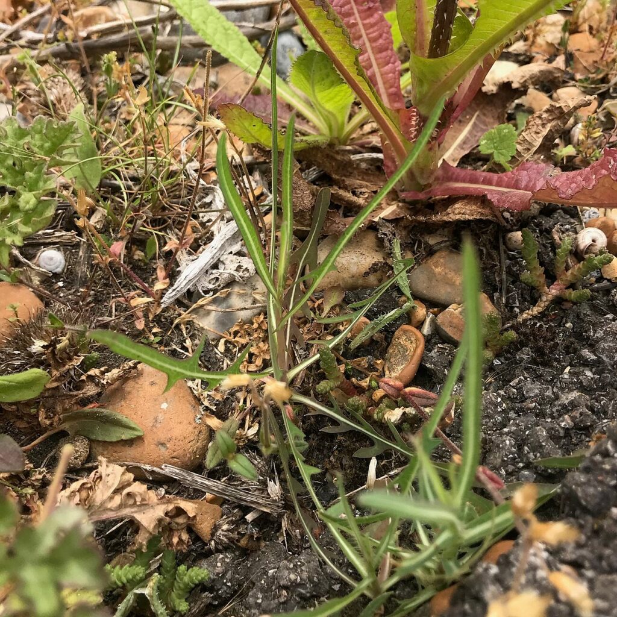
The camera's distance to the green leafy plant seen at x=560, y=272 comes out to 319 mm.
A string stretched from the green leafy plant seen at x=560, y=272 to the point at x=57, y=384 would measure 197 mm.
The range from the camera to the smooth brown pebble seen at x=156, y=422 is 307 mm.
